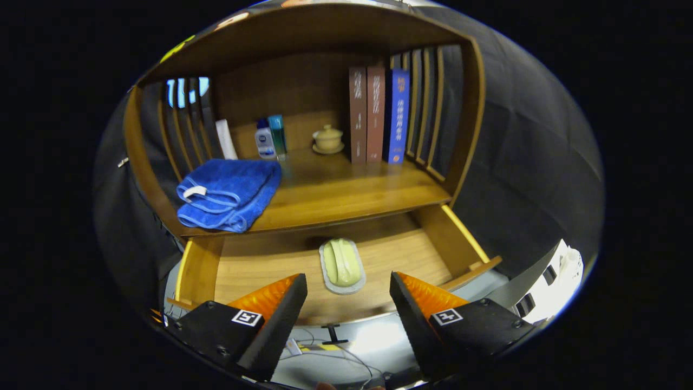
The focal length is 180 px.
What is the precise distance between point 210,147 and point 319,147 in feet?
1.011

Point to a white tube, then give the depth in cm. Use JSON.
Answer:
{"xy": [225, 139], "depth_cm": 35.3}

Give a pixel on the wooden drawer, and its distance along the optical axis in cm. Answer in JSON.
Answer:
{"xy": [433, 238], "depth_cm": 33.4}

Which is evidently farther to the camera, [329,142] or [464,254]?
[329,142]

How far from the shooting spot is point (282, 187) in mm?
335

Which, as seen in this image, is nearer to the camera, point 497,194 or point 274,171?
point 274,171

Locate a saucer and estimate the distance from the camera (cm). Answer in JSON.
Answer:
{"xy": [333, 151], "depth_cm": 44.1}

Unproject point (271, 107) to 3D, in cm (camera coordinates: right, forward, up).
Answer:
(-22.3, 39.3, 30.4)

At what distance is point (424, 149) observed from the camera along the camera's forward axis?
380mm

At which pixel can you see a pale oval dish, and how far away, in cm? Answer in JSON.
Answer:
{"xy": [341, 266], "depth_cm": 27.9}

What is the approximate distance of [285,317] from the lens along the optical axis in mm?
78

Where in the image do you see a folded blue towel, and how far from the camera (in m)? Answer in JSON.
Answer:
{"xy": [230, 194], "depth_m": 0.230}

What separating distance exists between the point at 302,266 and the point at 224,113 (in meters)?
0.522

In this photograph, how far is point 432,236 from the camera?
337 mm

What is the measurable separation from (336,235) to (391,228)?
0.121 m

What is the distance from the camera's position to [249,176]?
270 millimetres

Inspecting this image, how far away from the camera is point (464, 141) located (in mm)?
233

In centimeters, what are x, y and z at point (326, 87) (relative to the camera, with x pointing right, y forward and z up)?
(-6.7, 39.0, 36.5)

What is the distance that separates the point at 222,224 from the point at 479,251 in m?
0.408

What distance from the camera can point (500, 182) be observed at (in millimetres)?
592

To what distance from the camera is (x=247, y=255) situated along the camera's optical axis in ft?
1.041

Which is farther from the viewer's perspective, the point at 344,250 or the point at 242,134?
the point at 242,134
